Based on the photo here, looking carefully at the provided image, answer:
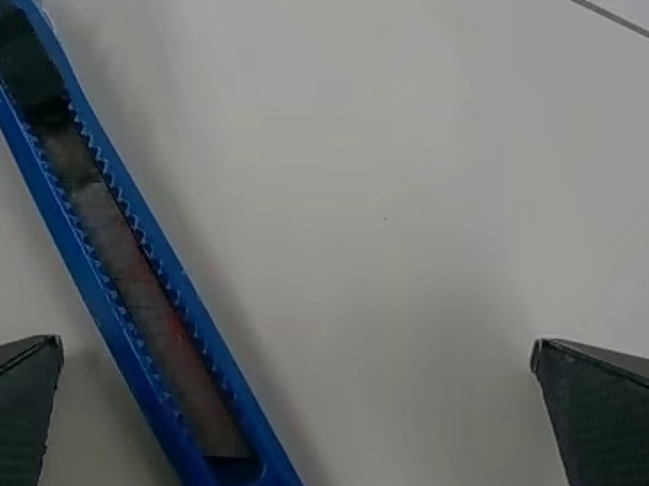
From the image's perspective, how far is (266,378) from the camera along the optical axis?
101 millimetres

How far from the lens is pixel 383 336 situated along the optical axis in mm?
107

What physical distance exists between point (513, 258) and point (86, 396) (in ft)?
0.229

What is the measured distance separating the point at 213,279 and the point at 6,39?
0.056 meters

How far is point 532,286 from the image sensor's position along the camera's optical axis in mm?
113

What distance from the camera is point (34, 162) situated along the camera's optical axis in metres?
0.108

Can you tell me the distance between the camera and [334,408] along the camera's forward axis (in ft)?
0.328

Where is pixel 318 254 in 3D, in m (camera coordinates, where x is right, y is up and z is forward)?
(-0.001, -0.002, 0.112)

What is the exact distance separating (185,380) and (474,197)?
58 mm

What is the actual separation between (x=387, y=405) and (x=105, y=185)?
0.180 ft

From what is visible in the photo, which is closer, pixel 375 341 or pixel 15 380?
pixel 15 380

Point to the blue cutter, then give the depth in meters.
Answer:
(126, 256), 0.103 meters

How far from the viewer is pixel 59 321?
0.101m

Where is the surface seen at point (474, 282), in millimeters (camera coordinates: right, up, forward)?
(23, -6, 113)

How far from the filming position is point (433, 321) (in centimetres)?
10.9

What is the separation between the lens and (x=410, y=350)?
10.6cm

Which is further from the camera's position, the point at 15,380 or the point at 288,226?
the point at 288,226
